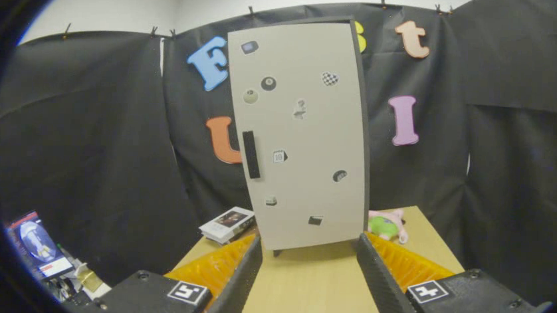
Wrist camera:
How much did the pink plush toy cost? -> I can't tell its price from the photo.
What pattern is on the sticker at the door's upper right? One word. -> Checkered
Estimate how far from the lens the spot at (312, 298) is. (Unit: mm) Answer in a sentence. -> From the look of it, the spot at (312, 298) is 533 mm from the camera.
How far back from the lens is the spot at pixel (311, 203) in mm? Answer in a sentence. -> In camera coordinates, the spot at pixel (311, 203) has a depth of 578 mm.
quick q: the spot at pixel (288, 261) under 1000 mm from the cam? -> yes
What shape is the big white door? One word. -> Rectangular
